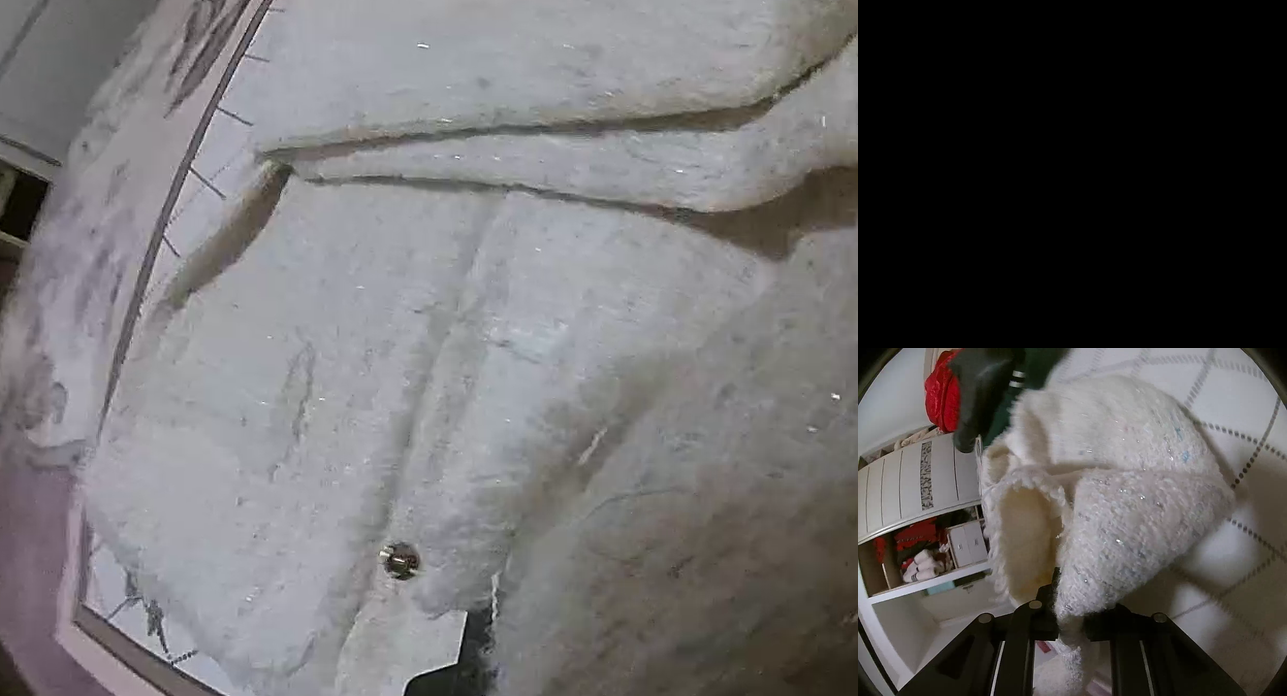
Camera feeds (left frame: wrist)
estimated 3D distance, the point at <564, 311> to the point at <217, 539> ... 0.203 metres
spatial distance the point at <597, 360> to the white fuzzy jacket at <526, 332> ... 0.031 metres
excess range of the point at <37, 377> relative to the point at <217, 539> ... 0.299 metres
